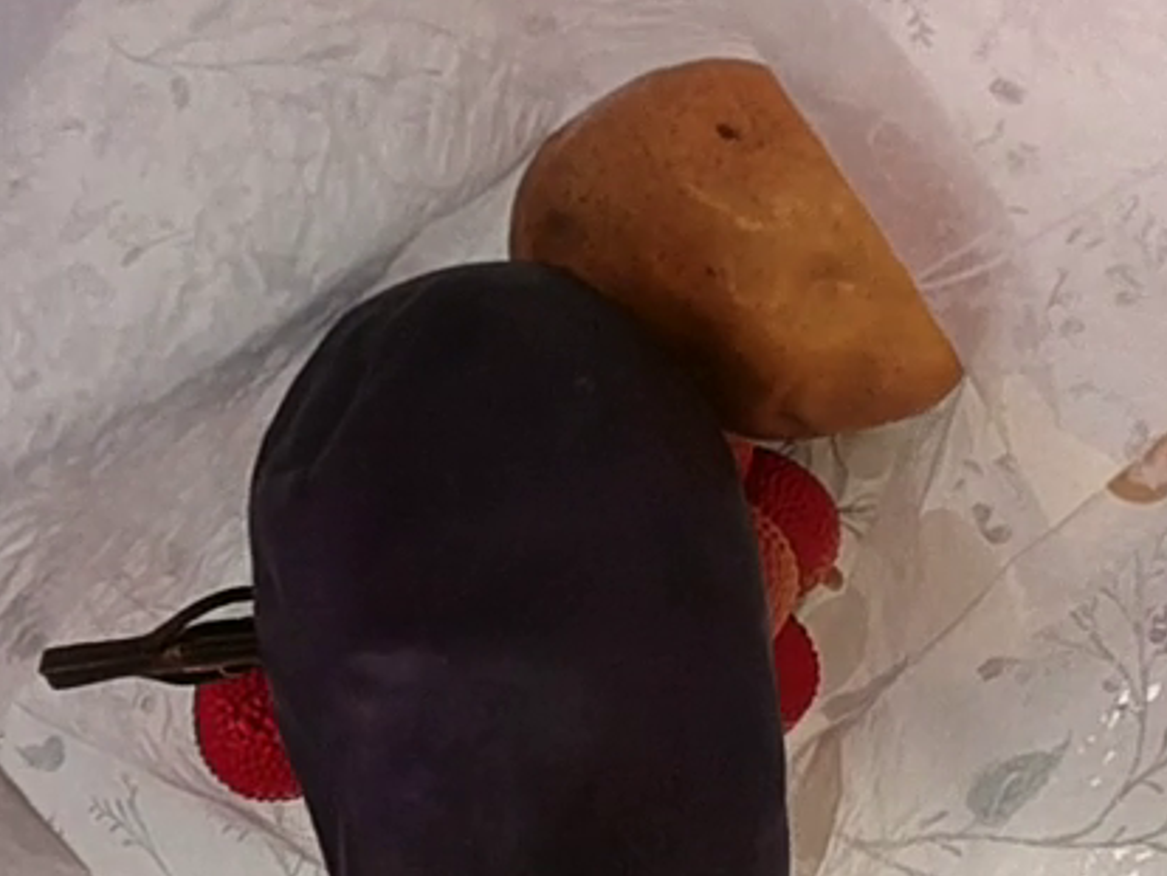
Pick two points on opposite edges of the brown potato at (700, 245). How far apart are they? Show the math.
Physical span ≈ 7.3 cm
Opposite edges: (598, 102), (834, 432)
Apparent span = √((834 - 598)² + (432 - 102)²) = 406 px
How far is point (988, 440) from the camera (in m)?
0.240
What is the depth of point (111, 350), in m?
0.336
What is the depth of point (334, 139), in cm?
32.9
